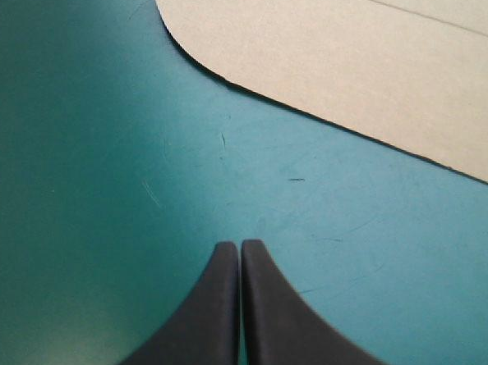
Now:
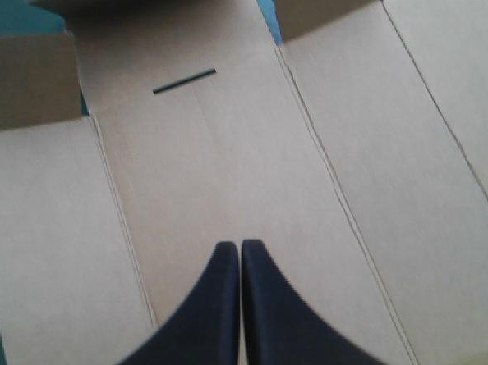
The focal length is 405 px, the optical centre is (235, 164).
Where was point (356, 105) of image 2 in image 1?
out of view
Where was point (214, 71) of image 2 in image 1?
out of view
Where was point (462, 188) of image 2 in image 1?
out of view
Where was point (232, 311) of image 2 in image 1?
on the gripper
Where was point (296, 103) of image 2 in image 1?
out of view
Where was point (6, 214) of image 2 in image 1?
out of view
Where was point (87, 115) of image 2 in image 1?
out of view
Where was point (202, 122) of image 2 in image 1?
out of view
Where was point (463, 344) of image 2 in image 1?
out of view
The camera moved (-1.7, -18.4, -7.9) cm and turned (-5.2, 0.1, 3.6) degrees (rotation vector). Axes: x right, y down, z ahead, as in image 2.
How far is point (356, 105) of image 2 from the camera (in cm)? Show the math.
Match in image 1: out of view, so can't triangulate
Estimated depth: about 33.2 cm
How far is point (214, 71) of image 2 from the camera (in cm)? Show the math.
Match in image 1: out of view, so can't triangulate
Estimated depth: about 35.0 cm
